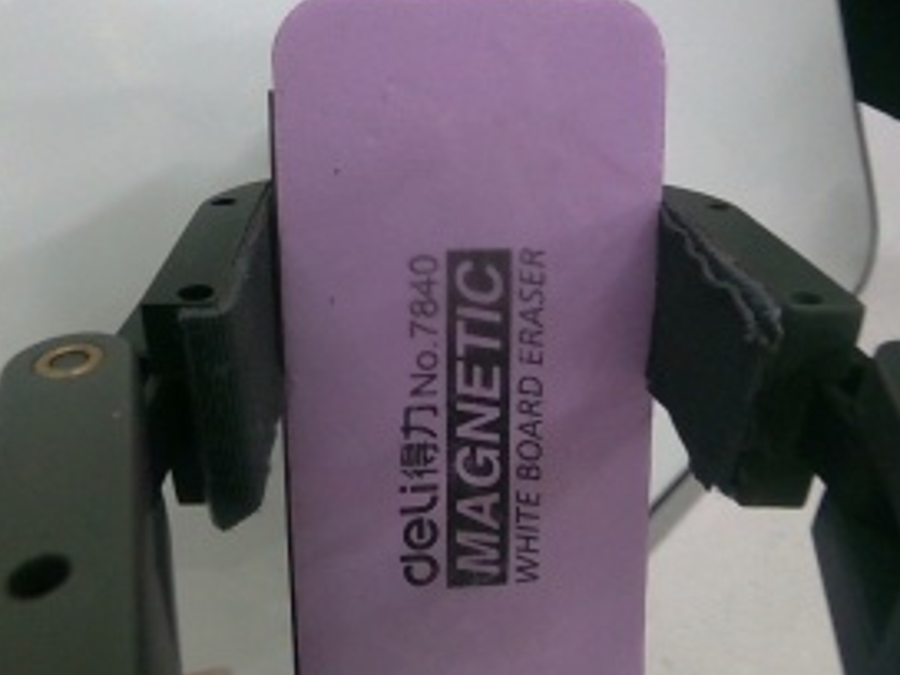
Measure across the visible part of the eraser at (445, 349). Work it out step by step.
Real size: about 4.9 cm
Endpoints: (286, 349), (646, 349)
Size in pixels = 646 - 286 = 360 px
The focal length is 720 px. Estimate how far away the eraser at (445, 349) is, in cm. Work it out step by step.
Depth = focal length * real size / size in pixels = 720 * 4.9 / 360 = 9.8 cm
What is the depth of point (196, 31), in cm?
13.2
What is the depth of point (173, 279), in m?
0.079
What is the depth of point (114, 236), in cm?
12.5
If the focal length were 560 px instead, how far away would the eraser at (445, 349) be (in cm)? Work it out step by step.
Depth = focal length * real size / size in pixels = 560 * 4.9 / 360 = 7.6 cm
